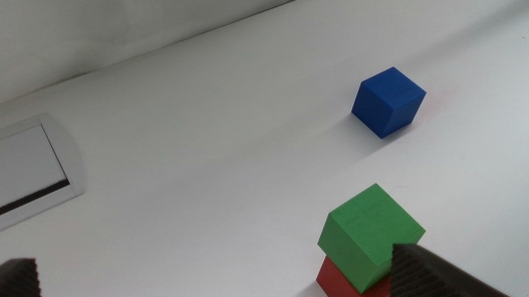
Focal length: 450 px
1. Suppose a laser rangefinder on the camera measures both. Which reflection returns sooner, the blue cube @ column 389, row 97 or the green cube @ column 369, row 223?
the green cube
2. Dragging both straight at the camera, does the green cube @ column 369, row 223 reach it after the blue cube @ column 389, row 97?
no
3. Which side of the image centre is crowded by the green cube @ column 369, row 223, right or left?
right
